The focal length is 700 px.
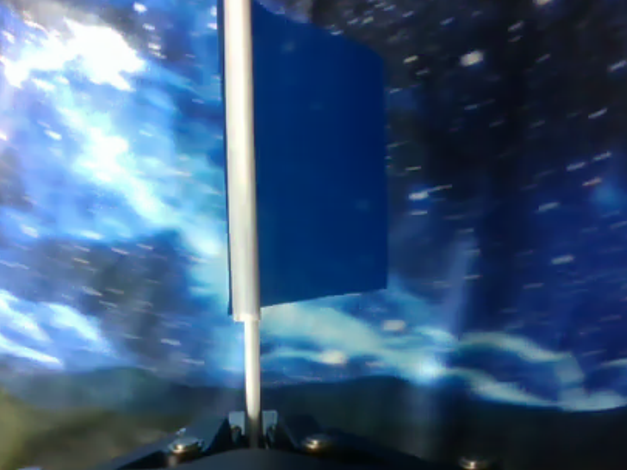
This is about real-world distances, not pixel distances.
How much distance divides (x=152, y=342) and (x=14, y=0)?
0.25 meters

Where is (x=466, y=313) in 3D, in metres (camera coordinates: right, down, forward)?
(0.104, 0.053, 0.487)

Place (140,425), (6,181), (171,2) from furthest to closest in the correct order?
(140,425) > (6,181) > (171,2)

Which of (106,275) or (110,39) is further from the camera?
(106,275)

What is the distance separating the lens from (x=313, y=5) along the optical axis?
1.455ft

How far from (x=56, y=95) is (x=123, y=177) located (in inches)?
2.79

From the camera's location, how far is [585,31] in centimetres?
43.8

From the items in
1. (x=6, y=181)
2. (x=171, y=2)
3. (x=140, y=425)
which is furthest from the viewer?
(x=140, y=425)

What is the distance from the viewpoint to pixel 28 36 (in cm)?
46.0

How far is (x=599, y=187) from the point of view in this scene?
46.1 cm

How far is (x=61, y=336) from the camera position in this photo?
0.51 m

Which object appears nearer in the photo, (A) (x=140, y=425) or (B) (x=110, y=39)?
(B) (x=110, y=39)

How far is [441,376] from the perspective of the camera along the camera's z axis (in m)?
0.50

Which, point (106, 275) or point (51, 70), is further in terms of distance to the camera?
point (106, 275)

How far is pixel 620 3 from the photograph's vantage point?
1.418ft

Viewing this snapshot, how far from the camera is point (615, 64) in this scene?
1.448 feet

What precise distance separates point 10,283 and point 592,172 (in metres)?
0.41

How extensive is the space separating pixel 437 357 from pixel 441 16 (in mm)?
229

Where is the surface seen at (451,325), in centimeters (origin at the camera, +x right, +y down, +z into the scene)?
(9.4, 6.2, 49.0)

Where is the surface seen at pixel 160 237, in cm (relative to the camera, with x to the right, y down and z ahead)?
(-10.8, 0.2, 48.7)

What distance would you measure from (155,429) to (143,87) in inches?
9.94

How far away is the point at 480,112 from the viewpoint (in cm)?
45.3
